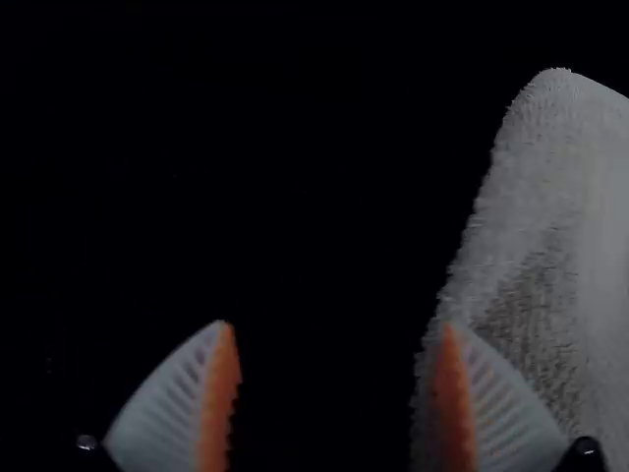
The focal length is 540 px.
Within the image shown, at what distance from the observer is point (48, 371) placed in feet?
0.418
